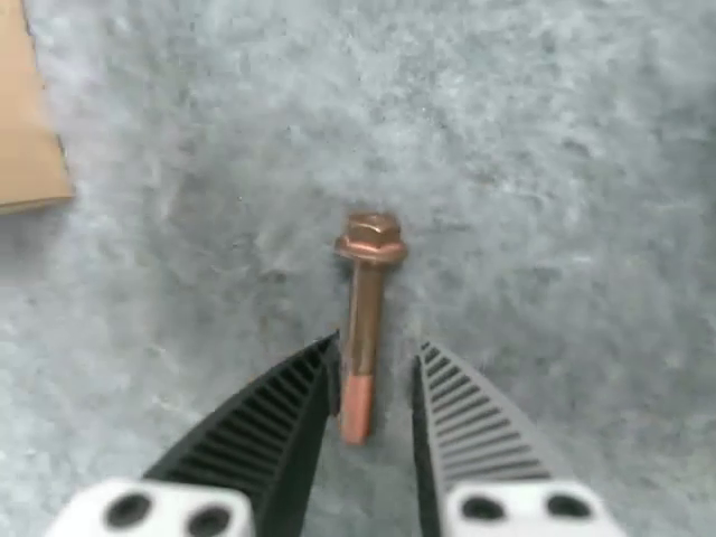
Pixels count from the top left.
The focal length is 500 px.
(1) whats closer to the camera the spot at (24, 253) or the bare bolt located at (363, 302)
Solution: The bare bolt located at (363, 302).
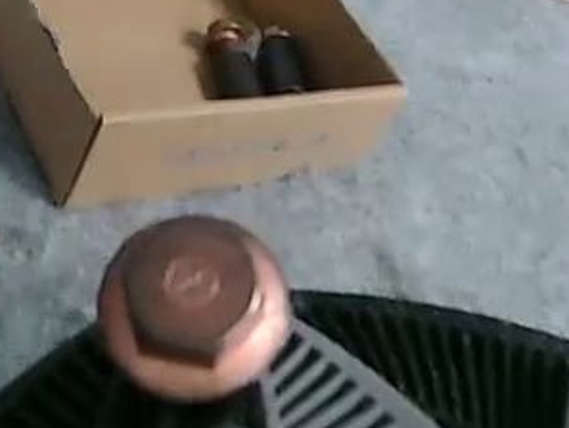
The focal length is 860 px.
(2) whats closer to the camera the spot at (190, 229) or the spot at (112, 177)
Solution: The spot at (190, 229).
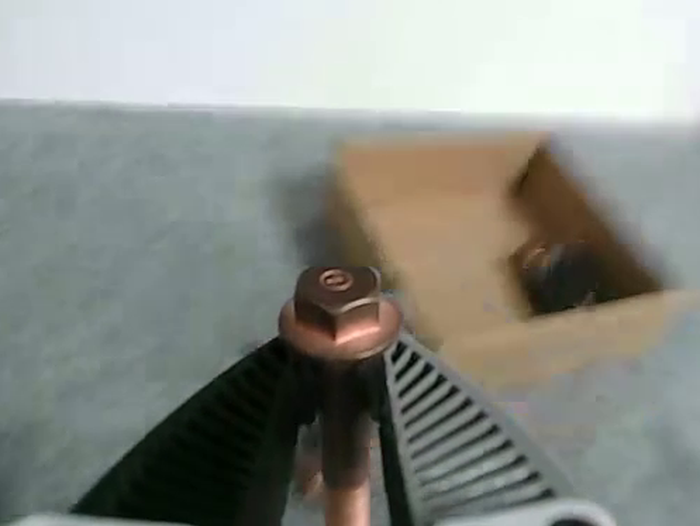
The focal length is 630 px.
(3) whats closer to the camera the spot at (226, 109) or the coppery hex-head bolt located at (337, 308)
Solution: The coppery hex-head bolt located at (337, 308).
